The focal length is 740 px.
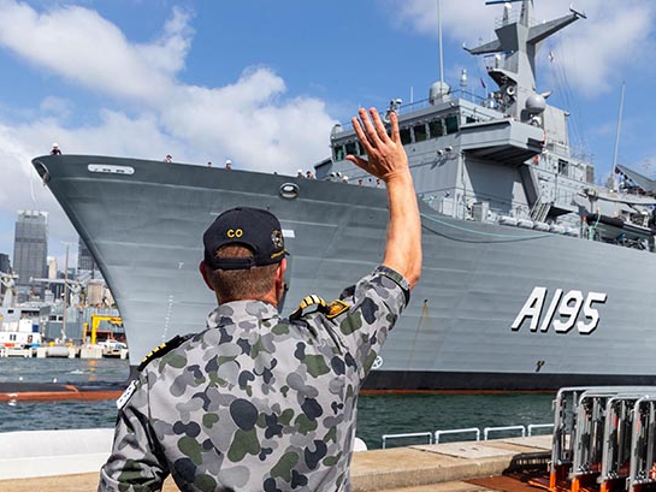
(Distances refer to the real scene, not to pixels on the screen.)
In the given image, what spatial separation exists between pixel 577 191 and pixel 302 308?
24.0 m

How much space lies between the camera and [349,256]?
56.4 ft

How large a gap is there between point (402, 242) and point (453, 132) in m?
20.7

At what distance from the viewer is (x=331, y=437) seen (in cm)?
170

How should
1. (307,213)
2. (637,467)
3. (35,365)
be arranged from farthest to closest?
(35,365), (307,213), (637,467)

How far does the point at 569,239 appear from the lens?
63.2 feet

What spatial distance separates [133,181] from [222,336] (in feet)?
48.8

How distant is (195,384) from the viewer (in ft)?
5.32

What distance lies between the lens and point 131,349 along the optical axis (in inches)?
675

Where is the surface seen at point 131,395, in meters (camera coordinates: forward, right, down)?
(1.63, -0.42, 0.32)

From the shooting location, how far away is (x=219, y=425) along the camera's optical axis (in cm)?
161

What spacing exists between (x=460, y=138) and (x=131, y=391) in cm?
2075

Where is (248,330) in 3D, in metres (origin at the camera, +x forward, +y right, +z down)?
(1.68, -0.18, 0.19)

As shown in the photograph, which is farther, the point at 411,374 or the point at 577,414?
the point at 411,374

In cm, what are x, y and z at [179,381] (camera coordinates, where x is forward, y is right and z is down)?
(162, -32, 29)

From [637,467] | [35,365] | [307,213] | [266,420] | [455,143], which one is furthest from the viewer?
[35,365]

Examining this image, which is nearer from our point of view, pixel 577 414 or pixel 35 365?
pixel 577 414

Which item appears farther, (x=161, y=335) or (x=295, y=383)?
(x=161, y=335)

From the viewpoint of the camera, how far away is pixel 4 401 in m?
20.4

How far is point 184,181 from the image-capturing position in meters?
15.9

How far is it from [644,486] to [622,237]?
824 inches

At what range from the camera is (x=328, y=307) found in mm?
1816

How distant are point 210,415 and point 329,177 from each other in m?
20.8
